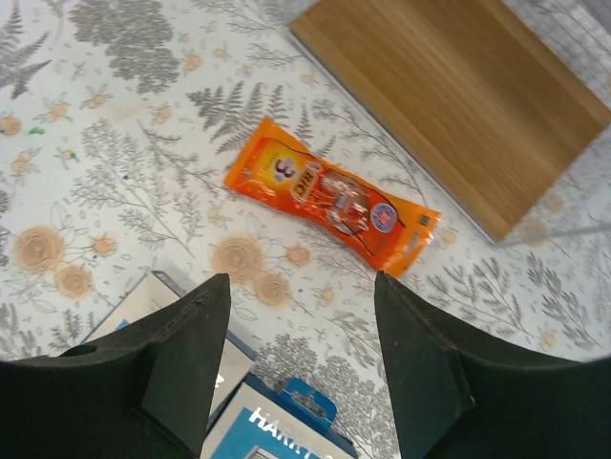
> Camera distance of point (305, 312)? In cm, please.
Approx. 34.0 cm
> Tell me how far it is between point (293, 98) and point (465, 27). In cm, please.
Approx. 19.3 cm
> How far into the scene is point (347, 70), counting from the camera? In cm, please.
Approx. 35.9 cm
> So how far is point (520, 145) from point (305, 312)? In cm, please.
Approx. 26.7 cm
